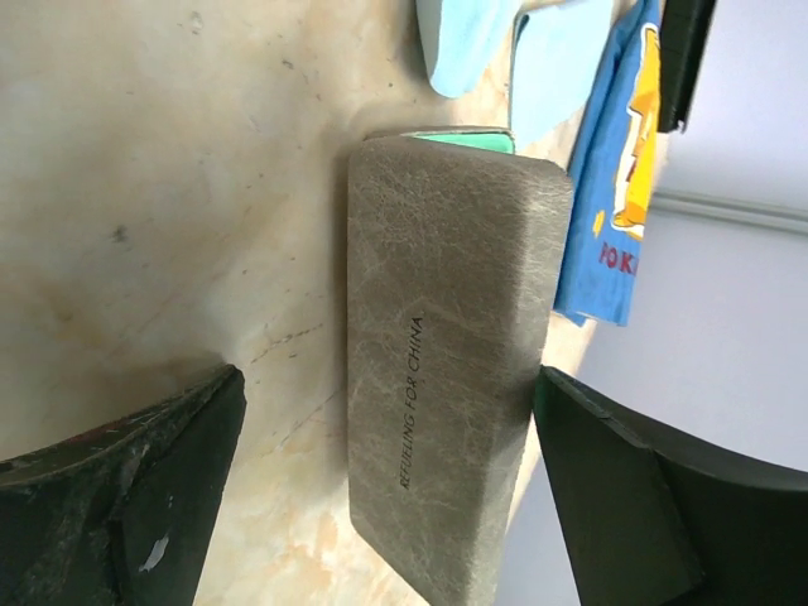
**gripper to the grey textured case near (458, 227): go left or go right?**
Right.

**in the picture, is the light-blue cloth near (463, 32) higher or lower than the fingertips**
Higher.

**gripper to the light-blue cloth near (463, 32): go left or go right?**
Right.

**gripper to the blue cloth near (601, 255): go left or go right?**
Right.

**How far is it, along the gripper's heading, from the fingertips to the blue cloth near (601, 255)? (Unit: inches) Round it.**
10 in.

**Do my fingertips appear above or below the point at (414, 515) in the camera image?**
Above.

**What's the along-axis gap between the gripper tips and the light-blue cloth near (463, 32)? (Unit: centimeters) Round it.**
11 cm.

